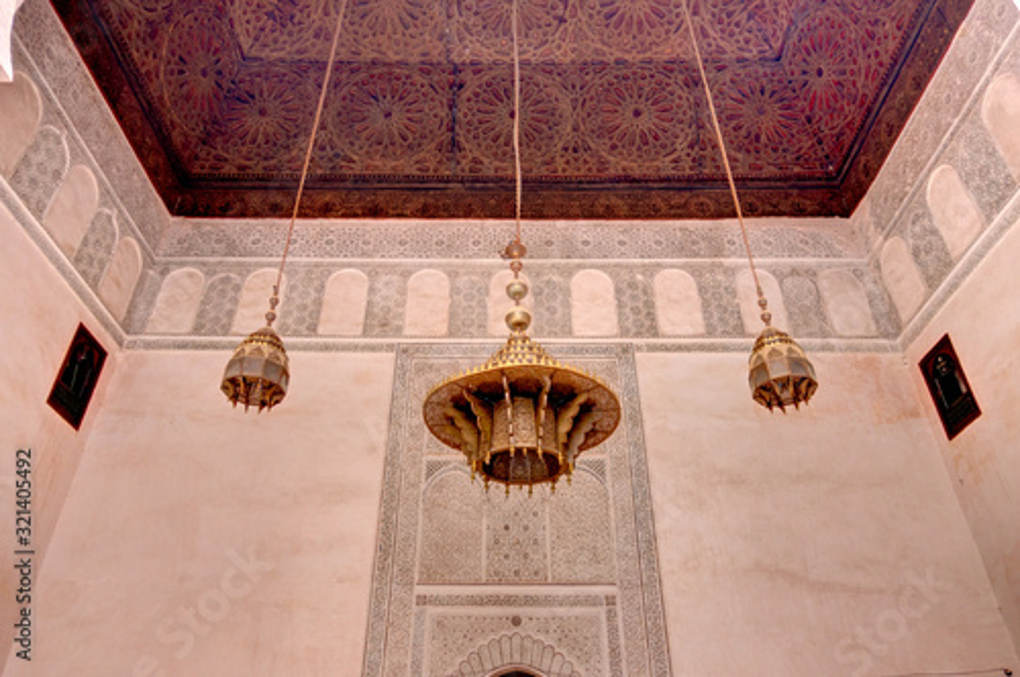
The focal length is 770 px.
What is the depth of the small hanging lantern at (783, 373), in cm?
316.0
